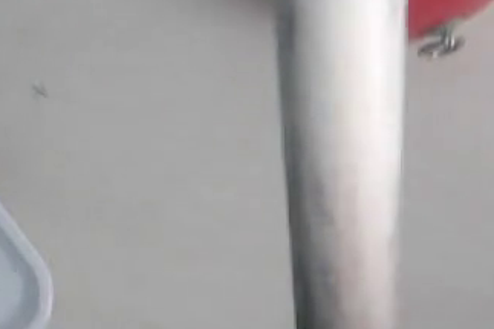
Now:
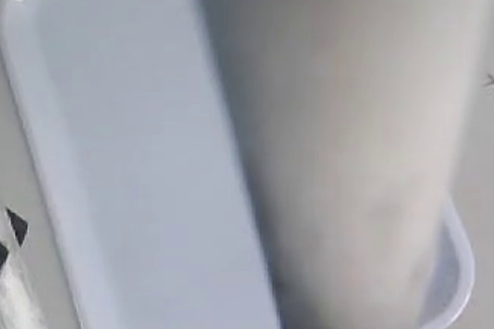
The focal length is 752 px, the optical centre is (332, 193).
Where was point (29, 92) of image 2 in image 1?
out of view
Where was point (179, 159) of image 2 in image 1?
out of view
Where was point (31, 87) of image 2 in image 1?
out of view
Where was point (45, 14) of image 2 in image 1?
out of view
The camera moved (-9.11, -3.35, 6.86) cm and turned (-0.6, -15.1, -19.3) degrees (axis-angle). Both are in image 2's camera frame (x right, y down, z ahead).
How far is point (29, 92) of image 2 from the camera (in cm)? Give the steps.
In image 1: out of view, so can't triangulate
Depth by eye ≈ 41.1 cm
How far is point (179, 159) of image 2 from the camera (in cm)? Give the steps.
In image 1: out of view, so can't triangulate
Depth by eye ≈ 38.2 cm
